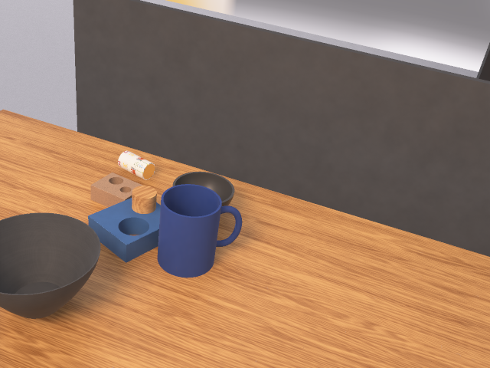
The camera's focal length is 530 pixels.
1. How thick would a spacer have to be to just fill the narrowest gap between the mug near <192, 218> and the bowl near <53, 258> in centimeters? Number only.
9.2
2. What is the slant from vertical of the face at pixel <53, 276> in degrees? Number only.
37
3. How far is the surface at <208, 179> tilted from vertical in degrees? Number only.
16
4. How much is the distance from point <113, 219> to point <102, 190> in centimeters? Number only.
8.7
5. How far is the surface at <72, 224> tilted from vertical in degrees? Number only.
15
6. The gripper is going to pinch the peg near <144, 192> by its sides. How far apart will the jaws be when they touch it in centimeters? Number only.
3.7
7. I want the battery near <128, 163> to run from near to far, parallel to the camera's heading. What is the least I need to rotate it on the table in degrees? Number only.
60
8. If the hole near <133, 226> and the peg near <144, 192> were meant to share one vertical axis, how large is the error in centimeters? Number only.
5.2
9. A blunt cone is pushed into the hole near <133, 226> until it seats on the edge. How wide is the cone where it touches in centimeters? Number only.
4.5
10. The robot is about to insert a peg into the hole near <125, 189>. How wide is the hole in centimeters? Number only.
1.8
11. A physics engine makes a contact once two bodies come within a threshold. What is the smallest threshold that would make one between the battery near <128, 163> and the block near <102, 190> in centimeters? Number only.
4.3
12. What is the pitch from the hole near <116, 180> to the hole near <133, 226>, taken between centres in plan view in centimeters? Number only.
13.5
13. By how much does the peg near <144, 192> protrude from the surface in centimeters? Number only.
2.8
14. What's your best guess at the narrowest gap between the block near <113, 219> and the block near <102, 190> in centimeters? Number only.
0.5
